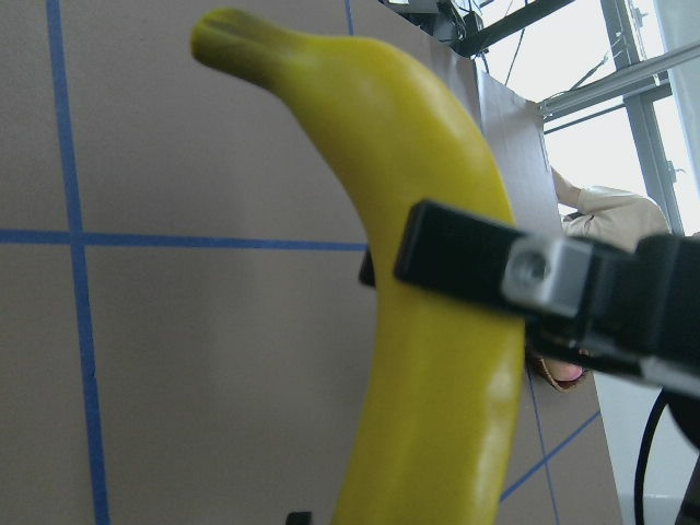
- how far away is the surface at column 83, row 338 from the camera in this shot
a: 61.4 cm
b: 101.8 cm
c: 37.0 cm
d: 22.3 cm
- c: 37.0 cm
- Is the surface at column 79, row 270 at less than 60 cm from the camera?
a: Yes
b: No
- a: Yes
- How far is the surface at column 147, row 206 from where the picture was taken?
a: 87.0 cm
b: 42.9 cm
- b: 42.9 cm
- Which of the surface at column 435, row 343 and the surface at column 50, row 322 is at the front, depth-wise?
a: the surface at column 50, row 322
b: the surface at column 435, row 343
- b: the surface at column 435, row 343
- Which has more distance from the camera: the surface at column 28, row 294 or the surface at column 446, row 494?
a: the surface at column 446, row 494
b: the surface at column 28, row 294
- b: the surface at column 28, row 294
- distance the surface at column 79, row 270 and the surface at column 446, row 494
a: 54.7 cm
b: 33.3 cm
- b: 33.3 cm
